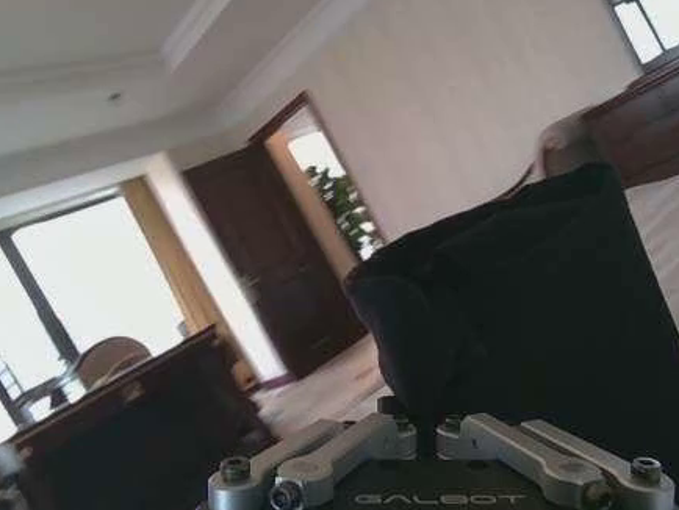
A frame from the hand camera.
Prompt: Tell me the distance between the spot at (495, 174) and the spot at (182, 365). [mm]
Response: 2218 millimeters

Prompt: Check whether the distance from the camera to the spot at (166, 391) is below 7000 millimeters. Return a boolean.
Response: true

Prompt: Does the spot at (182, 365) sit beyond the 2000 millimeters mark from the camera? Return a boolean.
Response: true

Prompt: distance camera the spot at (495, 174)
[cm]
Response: 389.4 centimeters

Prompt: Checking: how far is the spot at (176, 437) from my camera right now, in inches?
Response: 123.5 inches

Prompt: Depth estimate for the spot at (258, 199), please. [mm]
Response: 5096 millimeters

